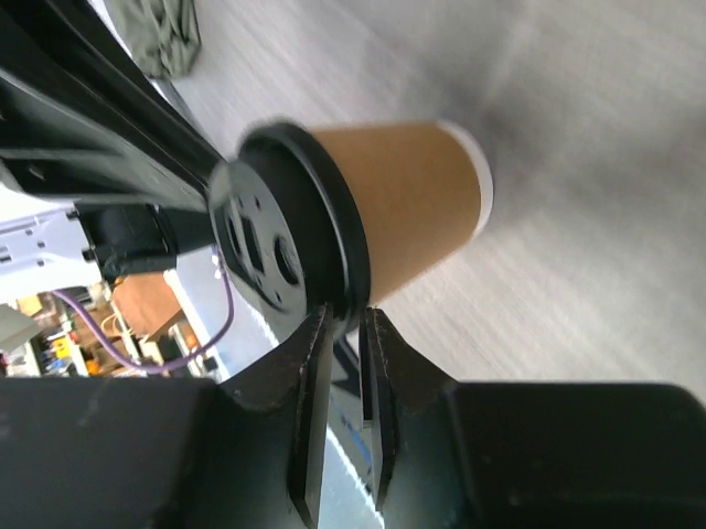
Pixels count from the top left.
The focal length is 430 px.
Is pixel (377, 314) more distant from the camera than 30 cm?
No
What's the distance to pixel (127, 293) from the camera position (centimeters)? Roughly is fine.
142 cm
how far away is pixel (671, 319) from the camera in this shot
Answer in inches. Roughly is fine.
6 in
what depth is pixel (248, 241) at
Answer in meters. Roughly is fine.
0.17 m
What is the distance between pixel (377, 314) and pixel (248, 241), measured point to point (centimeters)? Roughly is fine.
6 cm
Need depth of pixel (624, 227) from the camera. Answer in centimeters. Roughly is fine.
15 cm
